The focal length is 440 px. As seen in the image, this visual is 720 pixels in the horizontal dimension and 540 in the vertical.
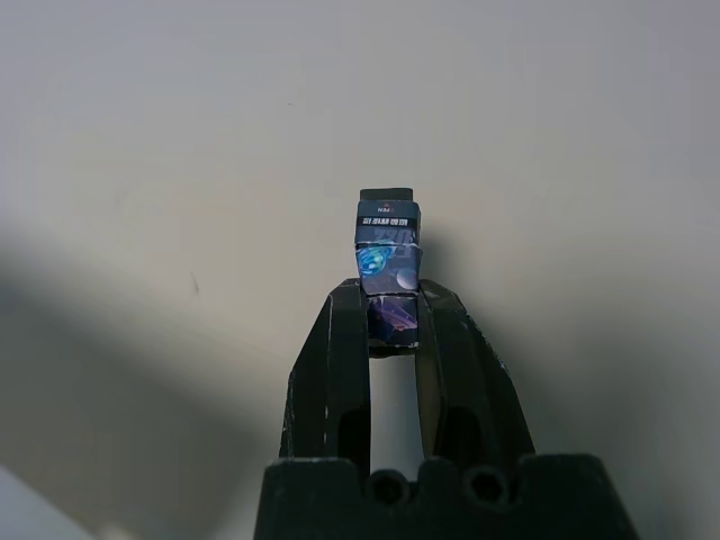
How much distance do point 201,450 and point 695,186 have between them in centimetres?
20.1

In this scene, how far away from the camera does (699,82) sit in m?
0.186

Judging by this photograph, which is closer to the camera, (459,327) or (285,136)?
(459,327)

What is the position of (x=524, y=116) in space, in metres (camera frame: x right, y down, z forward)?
(0.073, -0.065, 0.188)

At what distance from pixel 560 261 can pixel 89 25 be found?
27.6 cm

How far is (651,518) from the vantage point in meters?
0.126

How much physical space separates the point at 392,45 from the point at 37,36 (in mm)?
202

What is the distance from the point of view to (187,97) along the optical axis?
21.4 cm

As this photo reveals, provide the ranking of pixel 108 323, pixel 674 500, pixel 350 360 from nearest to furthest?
pixel 350 360 → pixel 674 500 → pixel 108 323

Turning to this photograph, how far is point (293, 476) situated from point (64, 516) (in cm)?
12.3

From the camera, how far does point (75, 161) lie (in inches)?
8.04

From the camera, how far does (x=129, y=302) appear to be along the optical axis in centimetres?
17.0

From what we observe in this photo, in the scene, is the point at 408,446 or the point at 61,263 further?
the point at 61,263

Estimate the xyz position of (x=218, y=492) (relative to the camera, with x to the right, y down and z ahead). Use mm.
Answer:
(-42, 70, 138)

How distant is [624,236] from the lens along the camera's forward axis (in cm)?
16.1

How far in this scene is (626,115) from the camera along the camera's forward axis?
183 mm

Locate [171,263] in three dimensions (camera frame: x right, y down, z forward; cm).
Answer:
(-7.2, -0.2, 17.5)

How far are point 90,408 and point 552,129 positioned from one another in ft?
0.678

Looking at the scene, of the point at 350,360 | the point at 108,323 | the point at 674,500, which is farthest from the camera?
the point at 108,323

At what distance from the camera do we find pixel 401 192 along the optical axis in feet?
0.418

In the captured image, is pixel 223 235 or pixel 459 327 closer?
pixel 459 327

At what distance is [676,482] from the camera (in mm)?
129

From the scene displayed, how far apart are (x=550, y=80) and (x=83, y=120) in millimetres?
220
